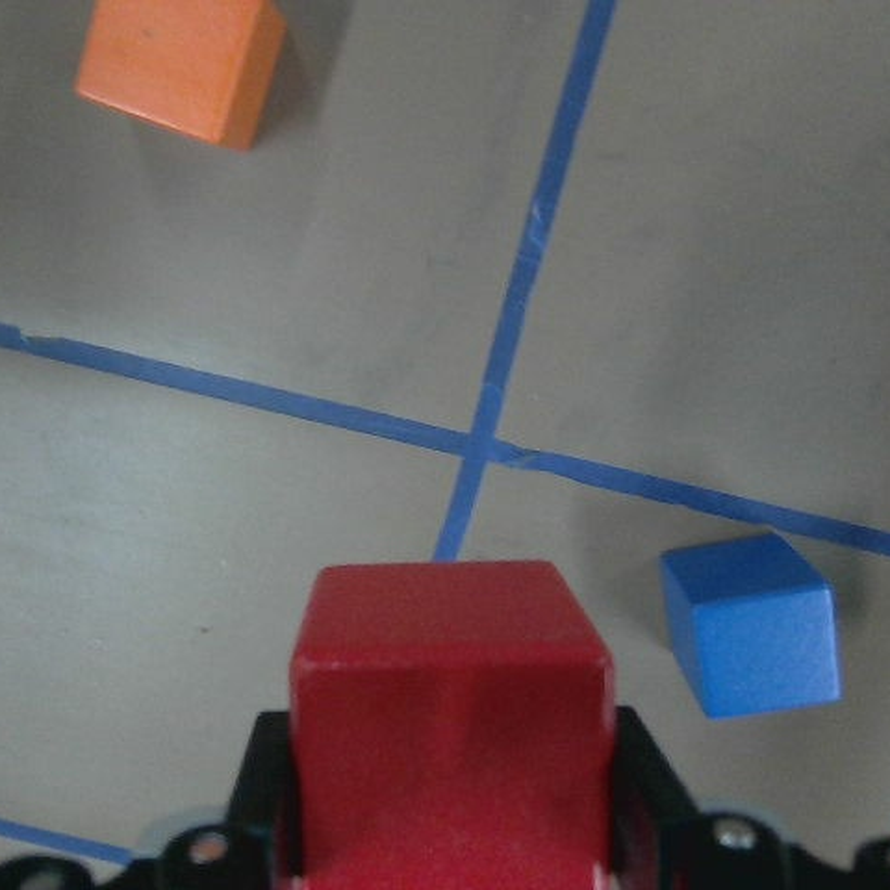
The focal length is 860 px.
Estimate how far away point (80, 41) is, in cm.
31.5
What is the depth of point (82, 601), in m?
0.376
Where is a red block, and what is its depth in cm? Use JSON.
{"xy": [453, 712], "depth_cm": 13.2}
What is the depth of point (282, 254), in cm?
33.1
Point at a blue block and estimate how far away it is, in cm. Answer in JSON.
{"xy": [750, 607], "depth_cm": 30.6}
